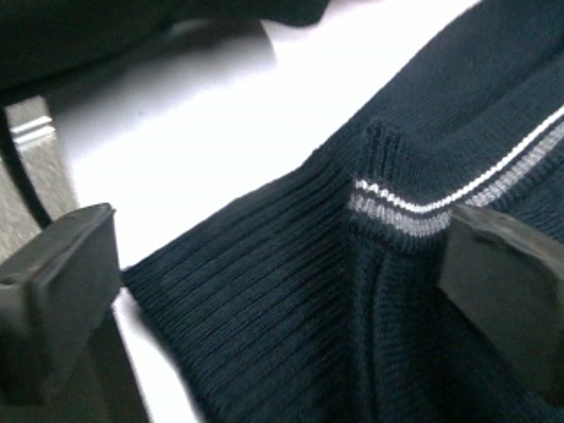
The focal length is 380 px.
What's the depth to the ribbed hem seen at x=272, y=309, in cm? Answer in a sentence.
The ribbed hem seen at x=272, y=309 lies at roughly 9.8cm from the camera.
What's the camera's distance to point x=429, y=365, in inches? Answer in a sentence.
Point x=429, y=365 lies at roughly 3.7in from the camera.
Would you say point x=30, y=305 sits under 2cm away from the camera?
no
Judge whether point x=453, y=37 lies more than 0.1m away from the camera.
yes
